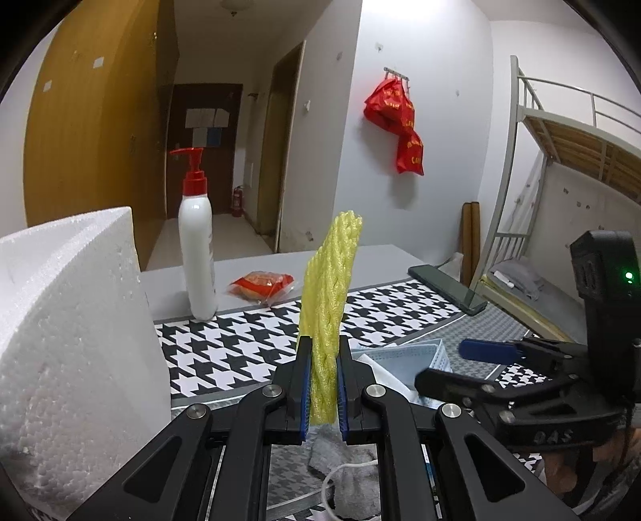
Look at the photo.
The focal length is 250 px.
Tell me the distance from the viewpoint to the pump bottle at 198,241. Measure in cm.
23 cm
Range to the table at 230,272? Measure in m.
0.39 m
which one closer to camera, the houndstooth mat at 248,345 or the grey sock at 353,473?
the grey sock
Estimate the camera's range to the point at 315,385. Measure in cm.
10 cm
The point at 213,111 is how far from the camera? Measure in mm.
2676 mm
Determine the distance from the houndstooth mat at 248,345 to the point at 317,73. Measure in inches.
71 in
